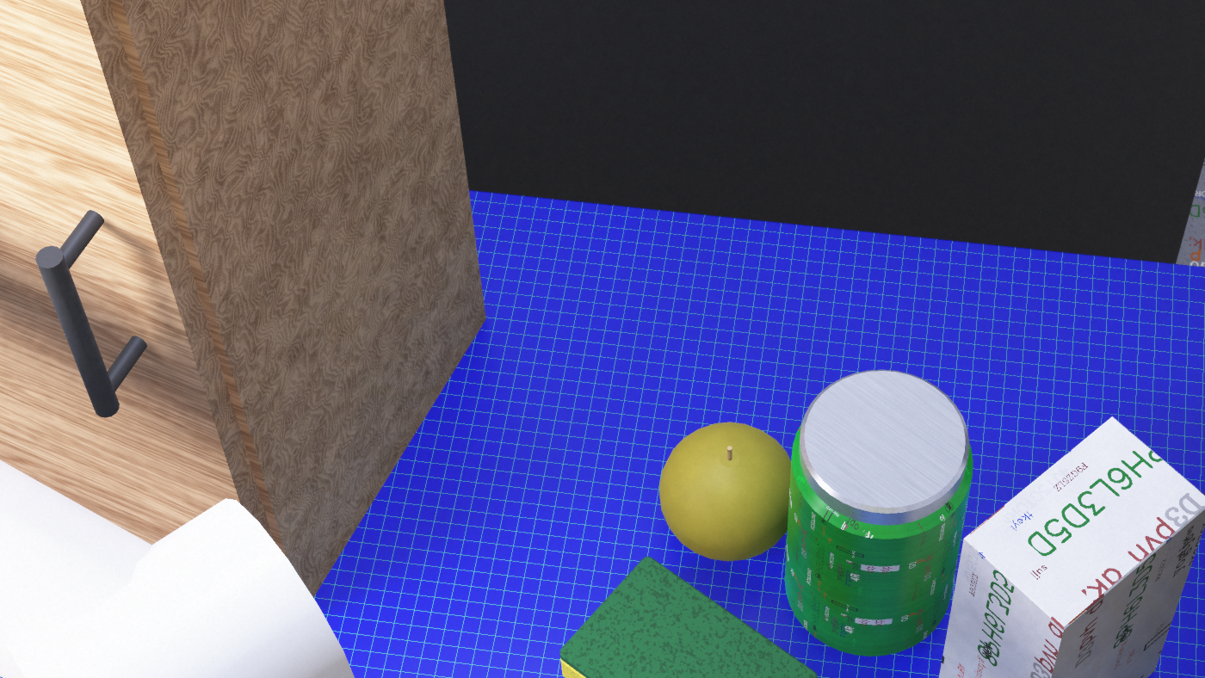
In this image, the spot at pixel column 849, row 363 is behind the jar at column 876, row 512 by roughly 8.7 in.
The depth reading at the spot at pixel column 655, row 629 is 48.2 in.
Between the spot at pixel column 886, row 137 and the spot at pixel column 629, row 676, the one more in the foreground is the spot at pixel column 629, row 676.
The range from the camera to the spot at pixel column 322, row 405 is 46.7 in.
